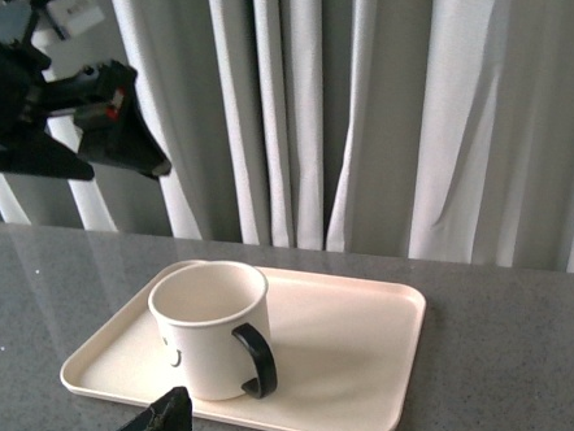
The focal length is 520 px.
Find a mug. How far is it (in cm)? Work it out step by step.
Location: (209, 308)
Opposite edges: (205, 262), (218, 399)
Apparent size = √((218 − 205)² + (399 − 262)²) = 138 px
Real size ≈ 11.9 cm
Depth = focal length × real size ÷ apparent size = 520 × 11.9 ÷ 138 = 44.8 cm
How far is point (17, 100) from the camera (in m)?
0.31
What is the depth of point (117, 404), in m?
0.43
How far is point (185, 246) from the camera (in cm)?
67.4
